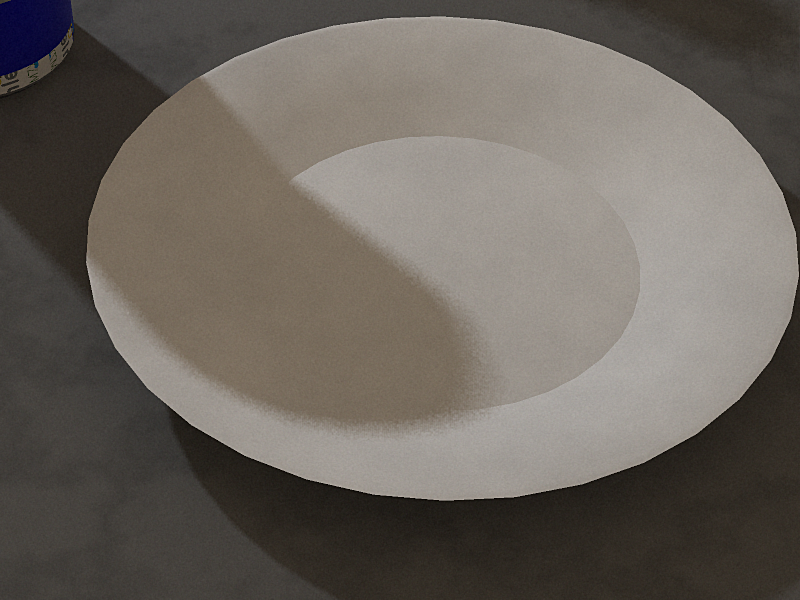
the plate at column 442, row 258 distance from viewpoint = 0.634 metres
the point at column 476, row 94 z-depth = 0.687 metres
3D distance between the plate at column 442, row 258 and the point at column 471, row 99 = 0.078 metres
